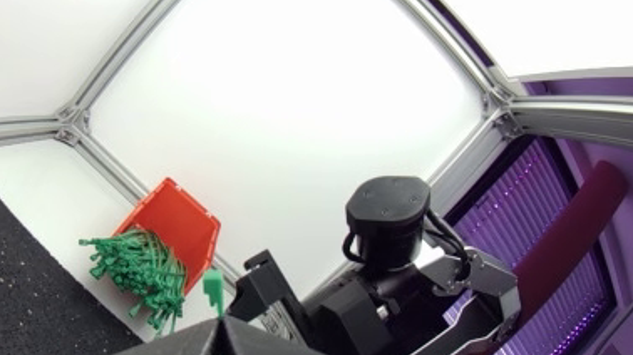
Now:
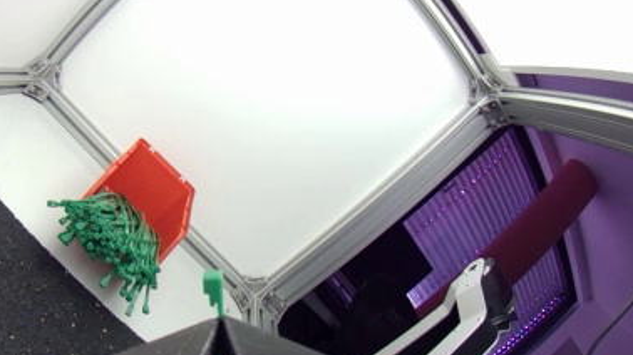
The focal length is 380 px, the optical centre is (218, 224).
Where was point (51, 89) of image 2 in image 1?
[81, 134]
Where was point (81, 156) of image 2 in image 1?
[112, 195]
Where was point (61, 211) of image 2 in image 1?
[91, 249]
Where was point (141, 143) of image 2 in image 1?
[167, 182]
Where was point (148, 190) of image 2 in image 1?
[175, 226]
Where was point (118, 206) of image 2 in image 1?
[146, 243]
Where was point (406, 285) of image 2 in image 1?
[443, 305]
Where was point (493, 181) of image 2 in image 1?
[525, 192]
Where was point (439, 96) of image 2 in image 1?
[453, 113]
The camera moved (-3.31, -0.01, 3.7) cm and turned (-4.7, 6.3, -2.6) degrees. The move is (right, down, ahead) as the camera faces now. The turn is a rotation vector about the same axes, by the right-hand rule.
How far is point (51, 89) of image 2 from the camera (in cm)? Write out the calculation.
Same point in image 1: (81, 134)
Lens distortion: too large to triangulate
Estimated depth ≈ 71.7 cm
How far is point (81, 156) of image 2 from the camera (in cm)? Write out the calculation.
Same point in image 1: (112, 195)
Lens distortion: too large to triangulate
Estimated depth ≈ 71.5 cm
